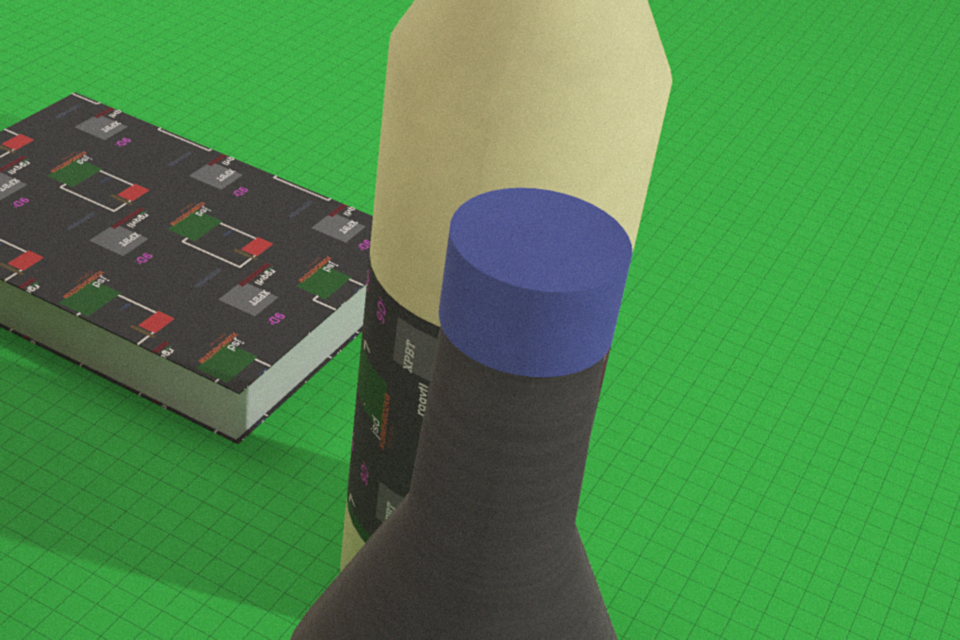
Depth comparison of the spot at column 414, row 427 and the book seen at column 173, row 264: the farther is the book seen at column 173, row 264.
Depth comparison of the spot at column 443, row 236 and the spot at column 309, row 325: the farther is the spot at column 309, row 325.
Depth comparison of the spot at column 614, row 260 and the spot at column 135, row 332: the farther is the spot at column 135, row 332.
In this image, the depth of the spot at column 688, row 558 is roughly 59 cm.
The camera's distance to the spot at column 125, row 331 comes out to 62 cm.
The spot at column 135, row 332 and the book seen at column 173, row 264 are 5 cm apart.
